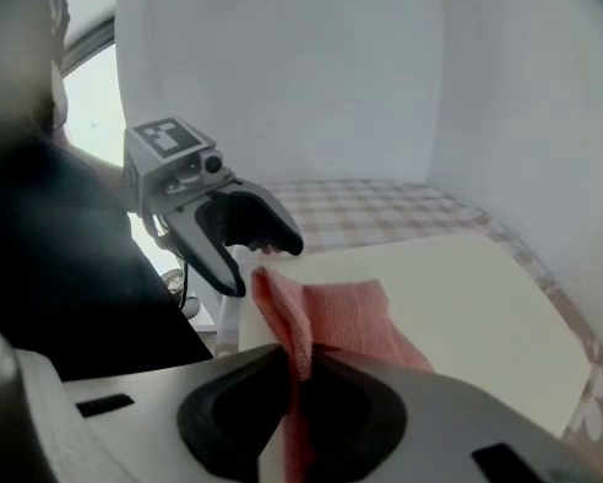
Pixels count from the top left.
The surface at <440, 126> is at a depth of 54.0 cm.
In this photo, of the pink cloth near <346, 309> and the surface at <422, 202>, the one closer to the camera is the pink cloth near <346, 309>.
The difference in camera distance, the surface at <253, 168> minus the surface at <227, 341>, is 42.8 cm.
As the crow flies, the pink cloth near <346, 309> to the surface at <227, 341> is 12.9 cm.
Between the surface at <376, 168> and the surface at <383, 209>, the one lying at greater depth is the surface at <376, 168>.
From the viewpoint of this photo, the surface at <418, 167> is 64.5 cm away.
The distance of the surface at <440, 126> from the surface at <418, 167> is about 18.0 cm.
